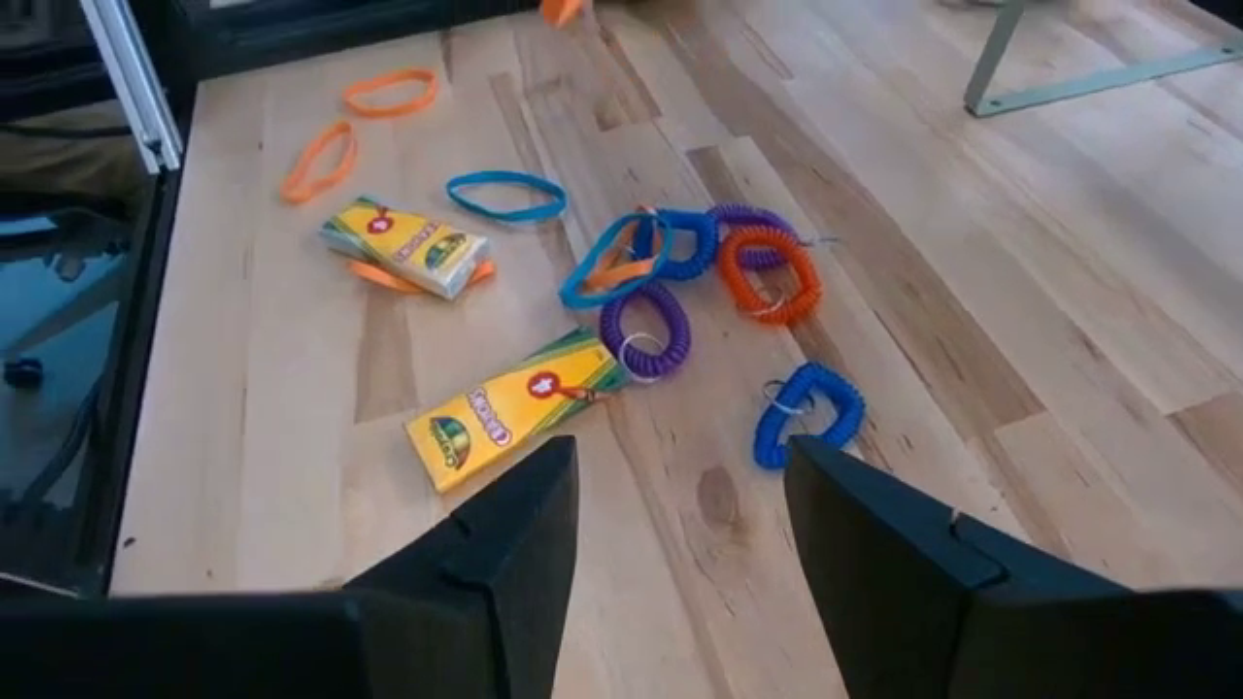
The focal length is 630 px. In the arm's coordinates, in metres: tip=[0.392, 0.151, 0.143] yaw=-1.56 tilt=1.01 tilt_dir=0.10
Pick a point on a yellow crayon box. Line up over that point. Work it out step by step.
Yellow crayon box: pixel (476, 428)
Spot straight below the gripper: (718, 645)
Offset right in the picture ≈ -0.099 m
Offset up in the picture ≈ 0.086 m
Picture right, in the arm's axes = (cos(yaw), sin(yaw)) = (cos(-1.56), sin(-1.56)) = (0.011, -1.000)
Picture up, in the arm's axes = (-sin(yaw), cos(yaw)) = (1.000, 0.011)
Move = offset right * picture right + offset up * picture up = -0.099 * (0.011, -1.000) + 0.086 * (1.000, 0.011) = (0.085, 0.100) m
New position = tip + move = (0.392, 0.151) + (0.085, 0.100) = (0.477, 0.251) m
Distance to move = sqrt(0.085^2 + 0.100^2) = 0.131 m
Already lined up (within 0.02 m)? 0.131 >= 0.02, so no
